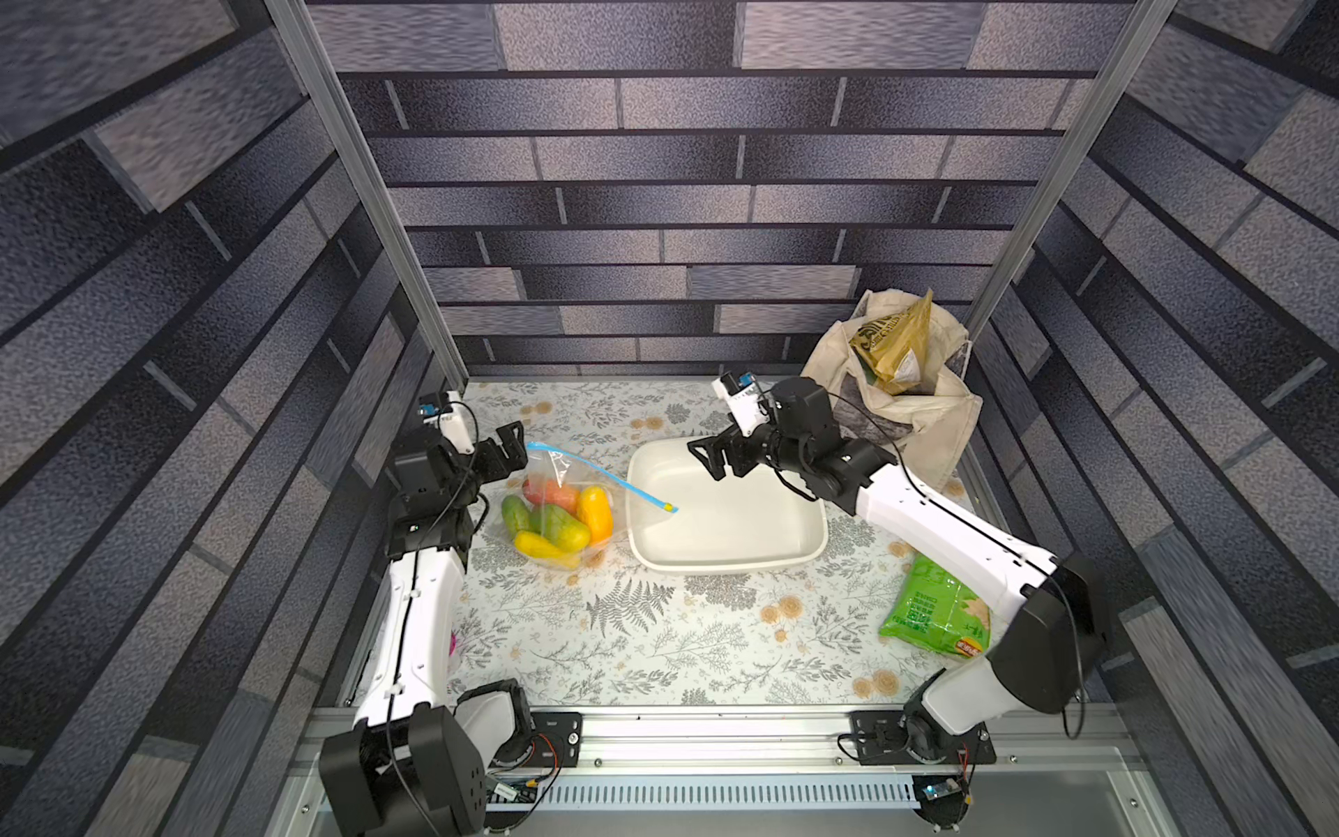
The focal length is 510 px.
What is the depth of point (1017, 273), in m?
1.009
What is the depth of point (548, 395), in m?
1.213
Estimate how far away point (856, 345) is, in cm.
100.4
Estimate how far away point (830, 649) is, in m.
0.844
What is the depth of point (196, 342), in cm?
57.8
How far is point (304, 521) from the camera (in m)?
0.753
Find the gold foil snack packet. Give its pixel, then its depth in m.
(888, 347), 0.948 m
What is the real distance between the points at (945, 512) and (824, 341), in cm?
49.6
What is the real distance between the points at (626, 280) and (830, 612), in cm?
76.0
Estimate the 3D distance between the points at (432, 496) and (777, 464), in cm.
43.7
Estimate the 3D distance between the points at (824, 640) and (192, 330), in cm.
96.8
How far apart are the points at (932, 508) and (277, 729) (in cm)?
90.4
